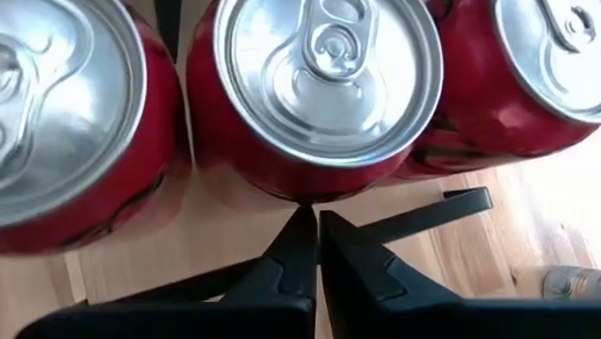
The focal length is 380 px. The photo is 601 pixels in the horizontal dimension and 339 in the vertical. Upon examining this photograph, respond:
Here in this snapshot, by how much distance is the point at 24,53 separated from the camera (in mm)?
65

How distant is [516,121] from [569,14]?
0.102 ft

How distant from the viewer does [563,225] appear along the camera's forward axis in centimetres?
42.7

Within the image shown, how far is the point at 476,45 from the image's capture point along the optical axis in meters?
0.102

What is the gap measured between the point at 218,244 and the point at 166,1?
116 millimetres

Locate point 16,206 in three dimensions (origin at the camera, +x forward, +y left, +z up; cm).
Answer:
(6.4, 5.0, -0.6)

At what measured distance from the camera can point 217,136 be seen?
0.088m

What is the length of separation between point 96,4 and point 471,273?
1.339 ft

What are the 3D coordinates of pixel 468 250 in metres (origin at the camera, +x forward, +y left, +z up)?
(0.393, -0.172, -0.083)

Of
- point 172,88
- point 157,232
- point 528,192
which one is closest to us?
point 172,88

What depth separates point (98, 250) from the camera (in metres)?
0.177

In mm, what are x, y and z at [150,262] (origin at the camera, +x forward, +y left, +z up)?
(183, 74, -45)

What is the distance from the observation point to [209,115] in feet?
0.281

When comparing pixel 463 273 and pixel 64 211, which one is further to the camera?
pixel 463 273

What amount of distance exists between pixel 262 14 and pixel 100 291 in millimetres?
157

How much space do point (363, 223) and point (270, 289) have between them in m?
0.150

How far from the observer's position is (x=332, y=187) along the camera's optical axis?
0.088 m

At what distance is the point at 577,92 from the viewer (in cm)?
10.0

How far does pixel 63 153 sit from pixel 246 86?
37 millimetres

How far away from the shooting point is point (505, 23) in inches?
3.81

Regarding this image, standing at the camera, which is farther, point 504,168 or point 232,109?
point 504,168

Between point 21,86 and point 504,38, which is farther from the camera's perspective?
point 504,38

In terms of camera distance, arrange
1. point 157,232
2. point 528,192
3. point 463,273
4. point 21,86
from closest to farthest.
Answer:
point 21,86 → point 157,232 → point 463,273 → point 528,192
